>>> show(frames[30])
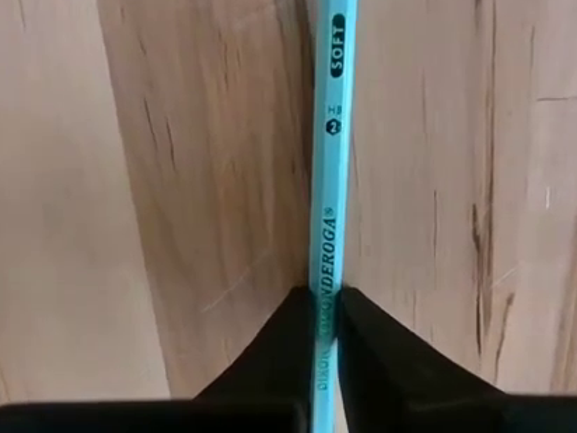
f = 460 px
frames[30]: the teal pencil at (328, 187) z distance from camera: 0.099 m
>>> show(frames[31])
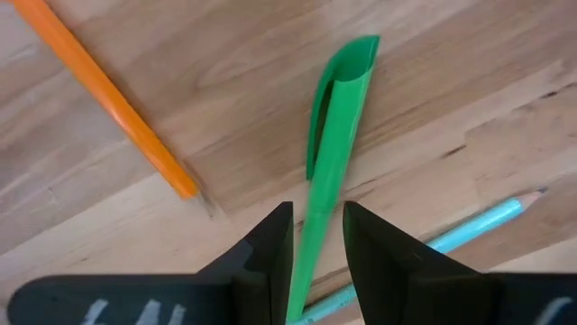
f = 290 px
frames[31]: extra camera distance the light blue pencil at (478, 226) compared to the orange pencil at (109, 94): 0.041 m
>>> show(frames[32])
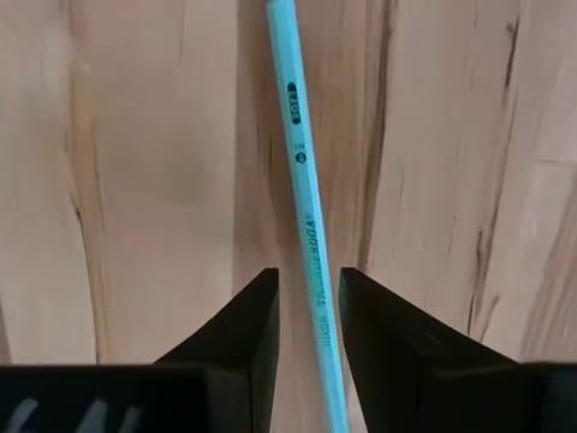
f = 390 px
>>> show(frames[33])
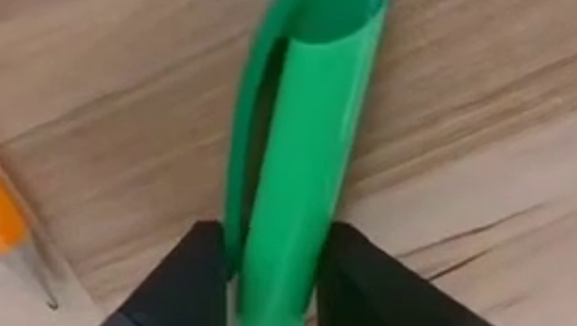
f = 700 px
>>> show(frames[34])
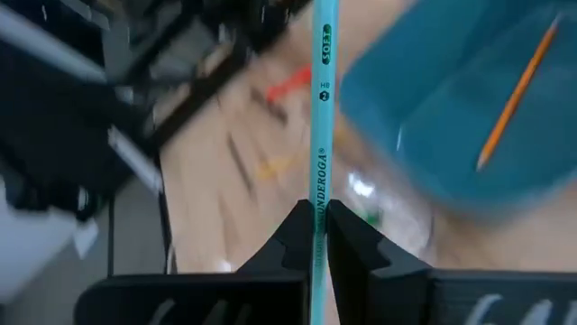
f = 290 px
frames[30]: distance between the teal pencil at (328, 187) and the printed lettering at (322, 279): 0.021 m
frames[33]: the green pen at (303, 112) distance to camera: 0.095 m
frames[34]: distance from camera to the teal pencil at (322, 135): 0.095 m
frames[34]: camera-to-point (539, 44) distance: 0.316 m
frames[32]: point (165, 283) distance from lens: 0.142 m
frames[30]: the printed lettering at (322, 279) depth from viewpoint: 0.104 m
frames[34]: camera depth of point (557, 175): 0.260 m
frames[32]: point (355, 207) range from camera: 0.126 m
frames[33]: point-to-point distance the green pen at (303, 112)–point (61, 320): 0.056 m
